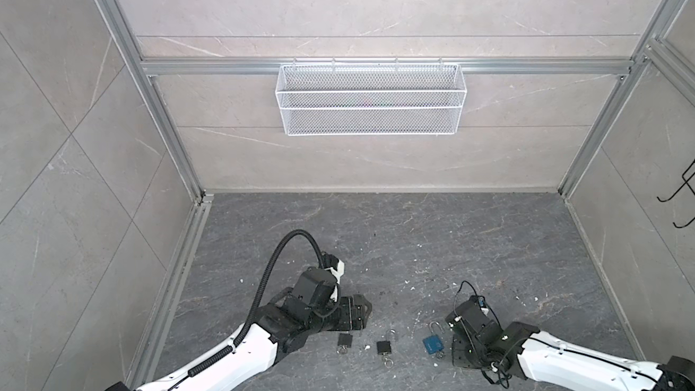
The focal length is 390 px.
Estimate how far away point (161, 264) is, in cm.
107.5
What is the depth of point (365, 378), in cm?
86.3
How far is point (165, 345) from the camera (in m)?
0.916
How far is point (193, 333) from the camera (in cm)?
93.3
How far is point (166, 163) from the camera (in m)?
1.118
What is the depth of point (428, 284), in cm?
102.1
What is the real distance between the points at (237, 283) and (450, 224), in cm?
62.7
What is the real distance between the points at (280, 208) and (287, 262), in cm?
20.6
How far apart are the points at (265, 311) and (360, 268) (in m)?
0.465
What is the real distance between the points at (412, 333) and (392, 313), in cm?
6.9
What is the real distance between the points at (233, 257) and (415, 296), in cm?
50.9
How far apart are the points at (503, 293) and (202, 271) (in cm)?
80.2
